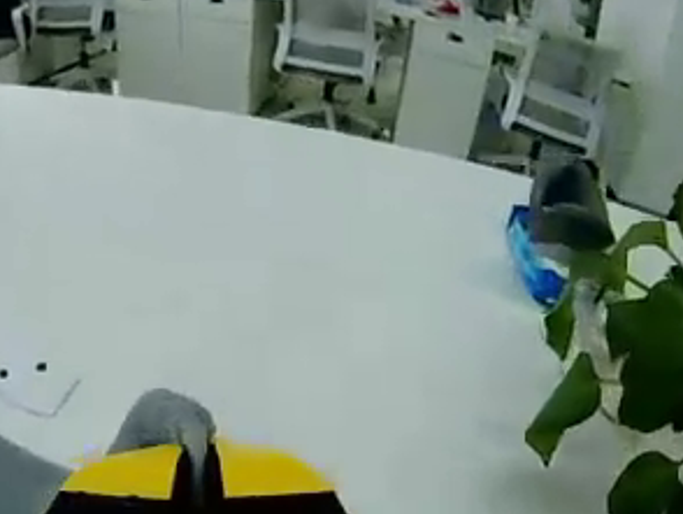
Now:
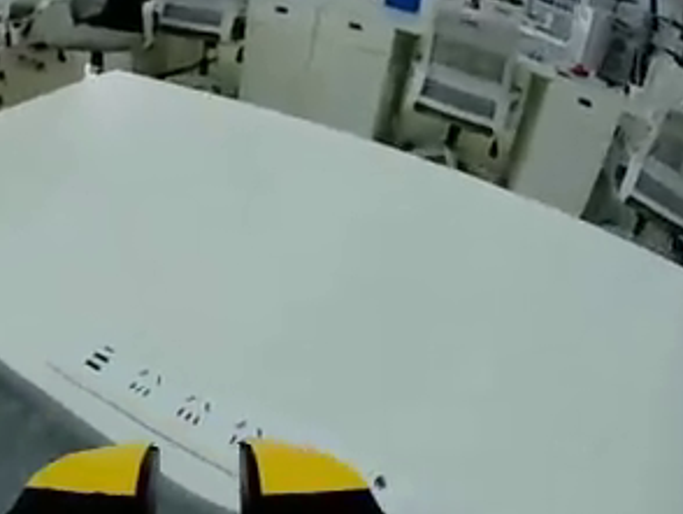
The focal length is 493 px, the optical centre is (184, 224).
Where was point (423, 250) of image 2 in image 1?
[159, 187]
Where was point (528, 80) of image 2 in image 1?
[392, 24]
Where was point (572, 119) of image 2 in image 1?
[445, 56]
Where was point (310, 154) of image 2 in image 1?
[87, 124]
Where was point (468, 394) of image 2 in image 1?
[152, 300]
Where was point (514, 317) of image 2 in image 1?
[237, 233]
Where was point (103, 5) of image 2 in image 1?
out of view
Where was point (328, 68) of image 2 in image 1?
[196, 44]
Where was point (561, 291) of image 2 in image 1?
[310, 206]
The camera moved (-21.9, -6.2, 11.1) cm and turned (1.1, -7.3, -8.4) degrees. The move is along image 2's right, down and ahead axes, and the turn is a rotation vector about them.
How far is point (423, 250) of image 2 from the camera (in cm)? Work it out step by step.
In image 1: (159, 187)
Lens distortion: too large to triangulate
Depth: about 51.4 cm
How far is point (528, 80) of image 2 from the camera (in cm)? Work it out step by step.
In image 1: (392, 24)
Lens distortion: too large to triangulate
Depth: about 185.5 cm
